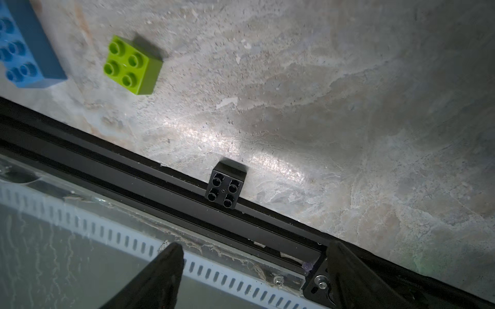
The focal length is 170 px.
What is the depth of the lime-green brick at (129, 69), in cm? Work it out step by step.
Real size ≈ 3.3 cm
Edge pixels: (120, 84), (142, 50)
Size in the image = sqrt((142 - 120)^2 + (84 - 50)^2) = 40 px
Distance = focal length * real size / size in the image = 170 * 3.3 / 40 = 14.0 cm
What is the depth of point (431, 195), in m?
0.186
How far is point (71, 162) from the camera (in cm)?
19.6
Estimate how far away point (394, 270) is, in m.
0.213
